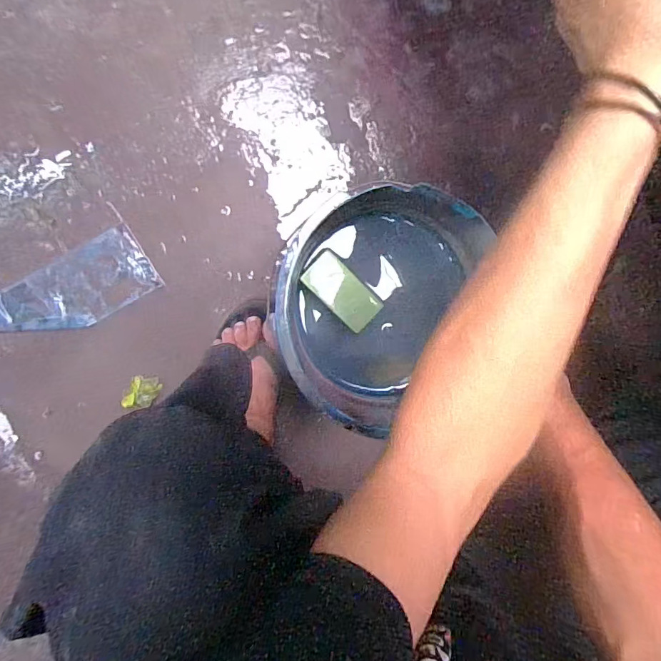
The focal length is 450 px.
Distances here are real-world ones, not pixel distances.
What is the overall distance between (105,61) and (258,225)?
11.04 inches

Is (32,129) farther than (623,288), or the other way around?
(32,129)

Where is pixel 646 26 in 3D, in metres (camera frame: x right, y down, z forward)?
(0.140, -0.135, 0.198)

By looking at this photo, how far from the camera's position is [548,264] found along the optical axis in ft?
0.761

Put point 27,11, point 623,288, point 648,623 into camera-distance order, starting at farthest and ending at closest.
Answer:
point 27,11
point 623,288
point 648,623

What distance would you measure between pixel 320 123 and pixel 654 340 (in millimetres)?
489

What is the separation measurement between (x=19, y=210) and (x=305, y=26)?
17.89 inches

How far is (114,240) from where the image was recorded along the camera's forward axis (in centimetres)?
62.0

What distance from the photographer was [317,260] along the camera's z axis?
1.702ft

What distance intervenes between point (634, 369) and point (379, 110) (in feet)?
1.536

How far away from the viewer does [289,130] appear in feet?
2.047

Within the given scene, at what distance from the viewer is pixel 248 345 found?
0.629 m

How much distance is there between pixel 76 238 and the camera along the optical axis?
24.00 inches

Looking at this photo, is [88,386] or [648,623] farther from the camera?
[88,386]

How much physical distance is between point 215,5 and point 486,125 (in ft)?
1.344

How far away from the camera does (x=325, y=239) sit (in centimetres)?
51.9

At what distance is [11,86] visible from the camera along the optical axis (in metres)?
0.565

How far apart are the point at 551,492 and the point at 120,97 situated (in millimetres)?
673

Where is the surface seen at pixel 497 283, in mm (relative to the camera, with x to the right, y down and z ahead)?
(92, -26, 247)

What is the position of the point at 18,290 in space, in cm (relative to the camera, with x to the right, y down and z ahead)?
(-41.6, -5.3, 59.7)

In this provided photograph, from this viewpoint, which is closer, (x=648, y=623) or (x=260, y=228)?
(x=648, y=623)

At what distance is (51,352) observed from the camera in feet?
2.056

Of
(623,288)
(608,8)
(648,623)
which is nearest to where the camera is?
(608,8)
